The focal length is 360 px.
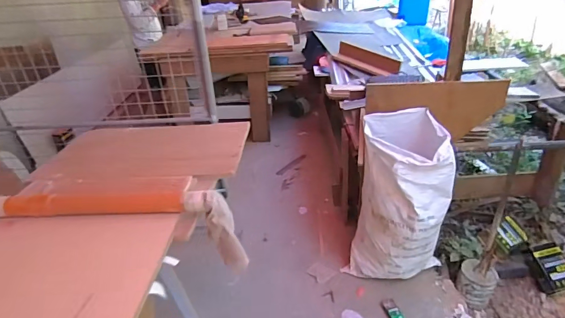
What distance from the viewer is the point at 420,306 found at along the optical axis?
1757mm

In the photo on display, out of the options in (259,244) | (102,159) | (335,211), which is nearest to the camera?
(102,159)

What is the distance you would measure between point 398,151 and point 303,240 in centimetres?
92.7

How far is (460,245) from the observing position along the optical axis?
1.971m

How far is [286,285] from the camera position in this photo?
1.855 metres

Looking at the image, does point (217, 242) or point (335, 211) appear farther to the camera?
point (335, 211)

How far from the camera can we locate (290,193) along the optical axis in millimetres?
2622

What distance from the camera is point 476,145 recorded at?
180.1cm

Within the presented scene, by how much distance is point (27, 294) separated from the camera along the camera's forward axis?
36.44 inches

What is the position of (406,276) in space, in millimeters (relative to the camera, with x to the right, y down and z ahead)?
(609, 576, 1757)

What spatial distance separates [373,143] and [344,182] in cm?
63.1

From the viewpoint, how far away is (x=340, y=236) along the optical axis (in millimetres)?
2146

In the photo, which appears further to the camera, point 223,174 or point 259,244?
point 259,244

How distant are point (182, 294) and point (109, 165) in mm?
705

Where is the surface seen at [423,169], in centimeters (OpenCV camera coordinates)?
(58.4, 4.5, 148.1)

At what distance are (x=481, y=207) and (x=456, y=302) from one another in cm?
86.1

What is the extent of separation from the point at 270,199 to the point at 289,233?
1.363ft

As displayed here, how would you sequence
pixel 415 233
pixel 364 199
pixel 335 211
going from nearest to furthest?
pixel 415 233 < pixel 364 199 < pixel 335 211

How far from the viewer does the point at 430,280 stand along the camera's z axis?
72.27 inches

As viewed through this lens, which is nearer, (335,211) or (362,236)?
(362,236)

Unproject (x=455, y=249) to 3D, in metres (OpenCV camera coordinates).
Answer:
(0.950, 0.498, 1.963)

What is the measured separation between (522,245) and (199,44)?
204.9 centimetres

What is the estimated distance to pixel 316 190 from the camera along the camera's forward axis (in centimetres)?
260.3
